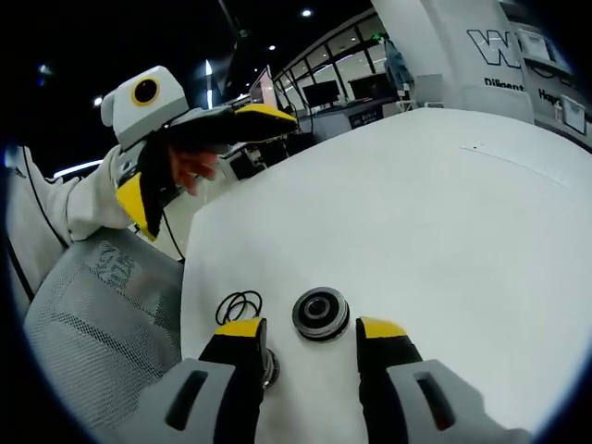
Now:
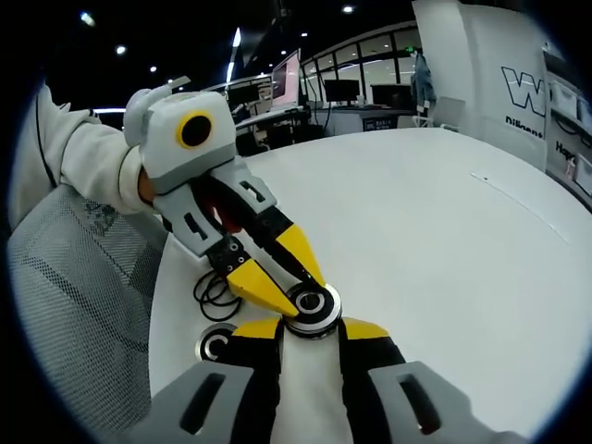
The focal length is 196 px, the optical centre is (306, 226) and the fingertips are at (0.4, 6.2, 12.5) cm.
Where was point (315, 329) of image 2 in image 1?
[324, 332]
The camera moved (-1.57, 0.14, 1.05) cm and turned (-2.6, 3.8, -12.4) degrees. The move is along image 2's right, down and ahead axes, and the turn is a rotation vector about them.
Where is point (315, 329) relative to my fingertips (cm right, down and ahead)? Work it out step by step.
In image 1: (324, 332)
Lens distortion: large, but it mostly cancels out here
With the camera's turn undone = (324, 332) rotated by (2.6, -3.8, 12.4) degrees = (289, 321)
Parallax in x = 289 - 315 = -26 px
Pixels from centre = 289 - 306 = -17 px
Depth = (focal length × move right - pixels from centre × move ahead) / parallax = (196 × (-1.57) - (-17) × 1.05) / (-26) = (-307.72 - (-17.85)) / (-26) = -289.87 / (-26) = 11.1 cm
Right of the camera ≈ 0.6 cm
Down from the camera ≈ 6.4 cm
Offset = (right, down, depth) - fingertips = (0.6, 6.4, 11.1) - (0.4, 6.2, 12.5) = (0.2, 0.2, -1.4) cm
Between the fingers? yes
